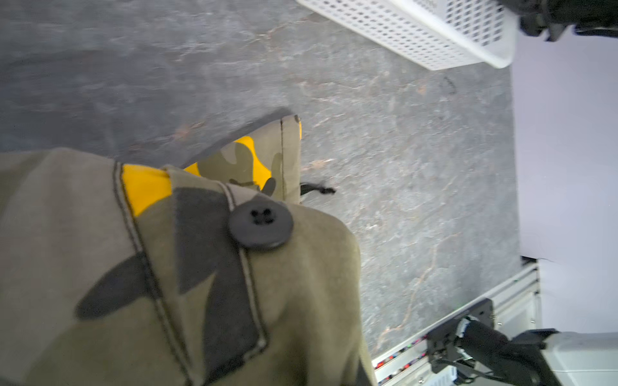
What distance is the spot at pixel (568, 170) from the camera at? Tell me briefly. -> The depth of the spot at pixel (568, 170) is 486 mm.
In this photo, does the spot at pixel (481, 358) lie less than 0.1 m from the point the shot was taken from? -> No.
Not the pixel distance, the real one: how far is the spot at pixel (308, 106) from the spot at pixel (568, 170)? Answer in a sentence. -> The real-world distance between the spot at pixel (308, 106) and the spot at pixel (568, 170) is approximately 613 mm.
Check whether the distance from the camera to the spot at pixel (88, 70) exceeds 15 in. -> No.
